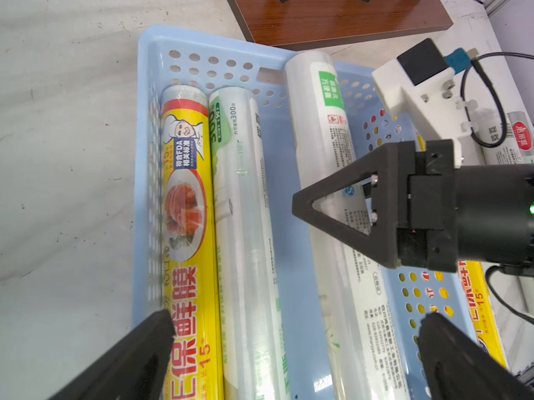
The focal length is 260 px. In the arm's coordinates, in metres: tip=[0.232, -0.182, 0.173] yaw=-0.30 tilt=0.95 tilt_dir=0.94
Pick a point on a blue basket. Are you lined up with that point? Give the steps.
Blue basket: at (210, 62)
Spot straight below the gripper: (237, 313)
Offset right in the picture ≈ -0.046 m
Offset up in the picture ≈ 0.182 m
Picture right, in the arm's axes = (cos(yaw), sin(yaw)) = (cos(-0.30), sin(-0.30)) = (0.955, -0.296)
Picture up, in the arm's axes = (-sin(yaw), cos(yaw)) = (0.296, 0.955)
Move = offset right · picture right + offset up · picture up = -0.046 · (0.955, -0.296) + 0.182 · (0.296, 0.955) = (0.010, 0.187) m
New position = tip + move = (0.232, -0.182) + (0.010, 0.187) = (0.242, 0.005) m
Distance to move = √(0.010² + 0.187²) = 0.187 m
Lined up (within 0.02 m)? 0.187 ≥ 0.02, so no
